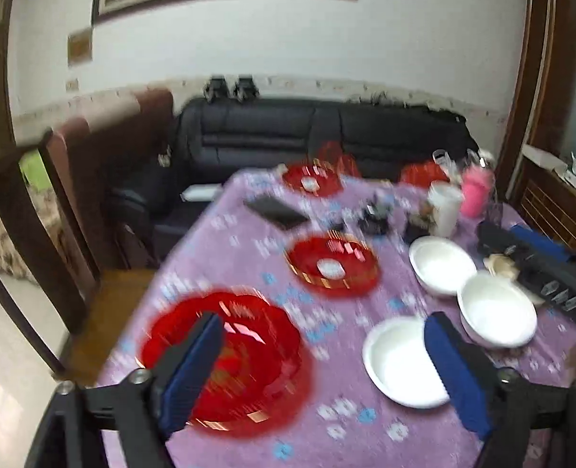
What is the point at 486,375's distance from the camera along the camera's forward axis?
0.216 ft

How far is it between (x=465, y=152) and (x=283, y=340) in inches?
64.81

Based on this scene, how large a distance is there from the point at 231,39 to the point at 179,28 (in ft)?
1.289

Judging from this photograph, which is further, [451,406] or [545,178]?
[545,178]

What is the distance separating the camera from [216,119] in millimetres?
1555

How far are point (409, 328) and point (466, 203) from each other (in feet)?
1.651

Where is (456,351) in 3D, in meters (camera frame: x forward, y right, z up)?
(0.080, 0.055, -0.040)

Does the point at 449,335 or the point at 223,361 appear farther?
the point at 223,361

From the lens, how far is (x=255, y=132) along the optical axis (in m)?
1.564

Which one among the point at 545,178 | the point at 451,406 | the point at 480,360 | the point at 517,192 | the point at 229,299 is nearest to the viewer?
the point at 480,360

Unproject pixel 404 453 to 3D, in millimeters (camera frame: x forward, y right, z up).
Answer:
(244, 122, -251)

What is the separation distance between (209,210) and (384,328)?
473 millimetres

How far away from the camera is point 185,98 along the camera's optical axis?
1743mm

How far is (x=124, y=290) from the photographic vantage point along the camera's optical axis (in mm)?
805

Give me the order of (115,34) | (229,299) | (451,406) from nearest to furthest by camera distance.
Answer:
(451,406), (229,299), (115,34)

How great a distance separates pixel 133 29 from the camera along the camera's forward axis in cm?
146.7

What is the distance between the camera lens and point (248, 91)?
1.609 m

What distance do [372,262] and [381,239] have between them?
0.388 ft

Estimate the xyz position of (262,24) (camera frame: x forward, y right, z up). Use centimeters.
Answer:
(144.9, -19.9, 127.5)

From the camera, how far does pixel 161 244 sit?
1.310 m

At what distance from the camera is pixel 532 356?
0.324 metres

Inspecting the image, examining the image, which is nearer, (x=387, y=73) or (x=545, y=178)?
(x=545, y=178)

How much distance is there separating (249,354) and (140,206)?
1125 mm
